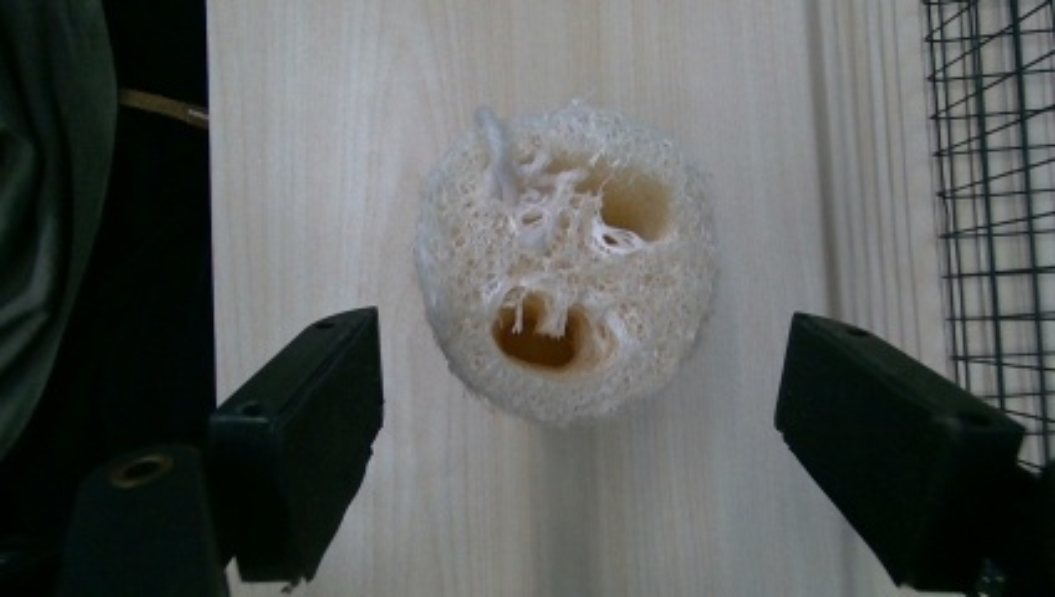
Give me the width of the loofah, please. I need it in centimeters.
5.7
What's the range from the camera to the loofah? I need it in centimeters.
10.4
